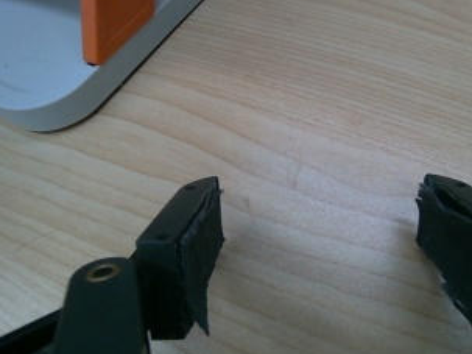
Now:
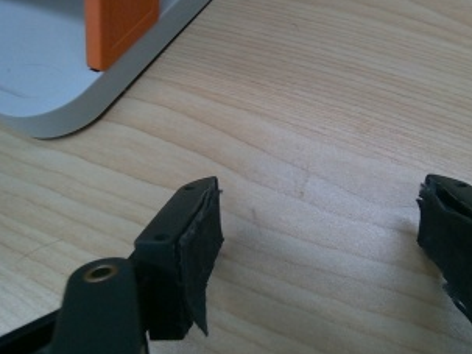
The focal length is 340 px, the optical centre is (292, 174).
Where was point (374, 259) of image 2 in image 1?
[365, 246]
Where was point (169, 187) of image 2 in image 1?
[164, 178]
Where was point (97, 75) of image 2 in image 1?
[93, 69]
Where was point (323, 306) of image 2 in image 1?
[314, 291]
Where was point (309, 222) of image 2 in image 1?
[301, 210]
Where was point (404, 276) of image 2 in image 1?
[393, 262]
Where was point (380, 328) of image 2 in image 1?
[370, 312]
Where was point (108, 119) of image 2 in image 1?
[104, 112]
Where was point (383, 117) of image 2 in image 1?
[375, 109]
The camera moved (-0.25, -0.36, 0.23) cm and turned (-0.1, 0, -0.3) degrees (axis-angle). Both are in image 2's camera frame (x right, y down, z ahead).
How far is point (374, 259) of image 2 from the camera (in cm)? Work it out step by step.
In image 1: (365, 246)
Lens distortion: small
Corrected for the turn = (365, 246) rotated by (0.1, 0, 0.3) degrees = (365, 246)
Disparity in y = 246 − 259 = -13 px
Pixels from centre = 246 − 174 = 72 px
Depth = (focal length × move down − pixels from centre × move ahead) / disparity = (340 × (-0.36) − 72 × 0.23) / (-13) = (-122.4 − 16.56) / (-13) = -138.96 / (-13) = 10.7 cm
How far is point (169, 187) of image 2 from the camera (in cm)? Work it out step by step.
In image 1: (164, 178)
Lens distortion: small
Corrected for the turn = (164, 178) rotated by (0.1, 0, 0.3) degrees = (164, 177)
Disparity in y = 177 − 187 = -10 px
Pixels from centre = 177 − 174 = 3 px
Depth = (focal length × move down − pixels from centre × move ahead) / disparity = (340 × (-0.36) − 3 × 0.23) / (-10) = (-122.4 − 0.69) / (-10) = -123.09 / (-10) = 12.3 cm
